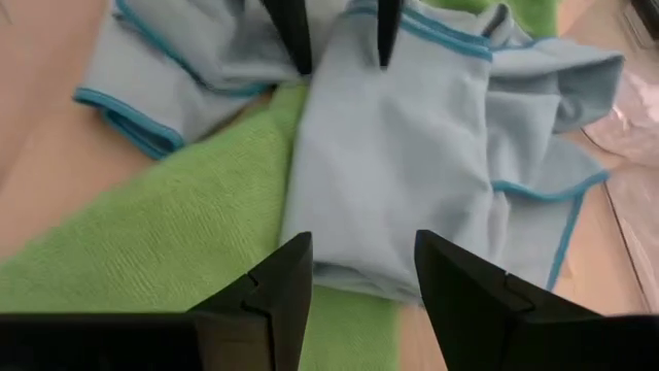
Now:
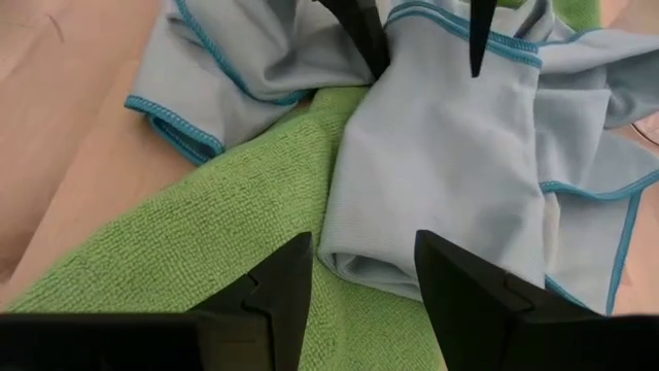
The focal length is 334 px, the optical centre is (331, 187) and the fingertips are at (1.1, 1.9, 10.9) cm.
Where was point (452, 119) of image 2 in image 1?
[406, 116]
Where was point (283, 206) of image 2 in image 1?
[240, 209]
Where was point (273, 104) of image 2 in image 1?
[232, 95]
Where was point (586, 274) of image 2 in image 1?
[530, 267]
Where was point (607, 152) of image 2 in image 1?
[555, 155]
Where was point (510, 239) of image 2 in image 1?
[460, 235]
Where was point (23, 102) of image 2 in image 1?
out of view
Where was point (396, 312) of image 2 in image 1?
[356, 309]
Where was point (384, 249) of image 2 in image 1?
[342, 248]
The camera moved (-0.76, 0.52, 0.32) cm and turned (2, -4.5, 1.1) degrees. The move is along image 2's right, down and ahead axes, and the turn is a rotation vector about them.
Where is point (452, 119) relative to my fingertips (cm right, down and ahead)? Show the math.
In image 1: (406, 116)
Lens distortion: small, but the parallax is too slight for a reliable depth
Estimated depth ≈ 20.0 cm
Right of the camera = (x - centre x) * depth / focal length = (452 - 331) * 20.0 / 334 = 7.2 cm
Down from the camera = (y - centre y) * depth / focal length = (119 - 187) * 20.0 / 334 = -4.1 cm
Offset = (right, down, depth) - fingertips = (7.2, -4.1, 20.0) - (1.1, 1.9, 10.9) = (6.1, -6.0, 9.1) cm
Would closing now pinch that exact spot? no
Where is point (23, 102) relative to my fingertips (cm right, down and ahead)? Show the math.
In image 1: out of view, so can't triangulate
Estimated depth ≈ 16.5 cm
Right of the camera ≈ -15.4 cm
Down from the camera ≈ -4.3 cm
Offset = (right, down, depth) - fingertips = (-15.4, -4.3, 16.5) - (1.1, 1.9, 10.9) = (-16.5, -6.2, 5.6) cm
Would closing now pinch that exact spot? no
